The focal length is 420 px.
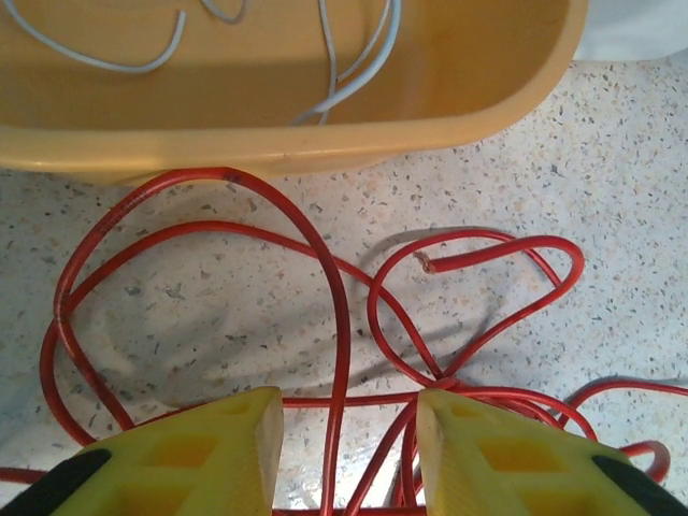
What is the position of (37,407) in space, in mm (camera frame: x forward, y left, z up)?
(115, 85, -42)

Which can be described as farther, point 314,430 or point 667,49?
point 667,49

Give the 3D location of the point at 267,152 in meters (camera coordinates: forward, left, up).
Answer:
(0.074, 0.014, 0.019)

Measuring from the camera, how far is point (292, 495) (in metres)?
0.135

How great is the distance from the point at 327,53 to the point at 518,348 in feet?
0.441

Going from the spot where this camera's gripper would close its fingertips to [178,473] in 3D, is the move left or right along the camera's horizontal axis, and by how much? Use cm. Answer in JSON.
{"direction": "left", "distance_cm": 2.5}

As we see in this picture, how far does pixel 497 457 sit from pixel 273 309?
8.5 cm

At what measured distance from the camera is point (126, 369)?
12.3cm

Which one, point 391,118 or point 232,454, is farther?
point 391,118

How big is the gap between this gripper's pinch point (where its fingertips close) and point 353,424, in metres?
0.056

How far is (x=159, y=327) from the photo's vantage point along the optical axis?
127 millimetres

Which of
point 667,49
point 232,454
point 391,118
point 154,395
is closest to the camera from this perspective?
point 232,454

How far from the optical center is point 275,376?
5.38 inches

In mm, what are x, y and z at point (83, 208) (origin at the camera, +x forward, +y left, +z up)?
(123, 77, 15)

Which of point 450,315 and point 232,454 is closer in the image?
point 232,454

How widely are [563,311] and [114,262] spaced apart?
172 millimetres

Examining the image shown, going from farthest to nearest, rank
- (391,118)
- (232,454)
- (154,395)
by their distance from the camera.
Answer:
(391,118) > (154,395) > (232,454)

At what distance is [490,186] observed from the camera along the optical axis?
17.0 cm

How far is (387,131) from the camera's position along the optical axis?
0.081 m

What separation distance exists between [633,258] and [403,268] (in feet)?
0.393

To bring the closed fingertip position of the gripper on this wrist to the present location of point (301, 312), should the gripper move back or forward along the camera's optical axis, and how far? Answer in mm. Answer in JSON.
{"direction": "forward", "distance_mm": 48}

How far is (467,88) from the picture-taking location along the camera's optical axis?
12.1 centimetres

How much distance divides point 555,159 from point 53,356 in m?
0.200

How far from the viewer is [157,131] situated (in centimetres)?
6.8

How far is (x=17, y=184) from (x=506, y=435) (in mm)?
139

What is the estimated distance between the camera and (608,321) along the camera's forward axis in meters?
0.185

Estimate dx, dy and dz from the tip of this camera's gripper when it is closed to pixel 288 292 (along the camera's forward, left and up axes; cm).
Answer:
(4.7, 2.0, 2.2)
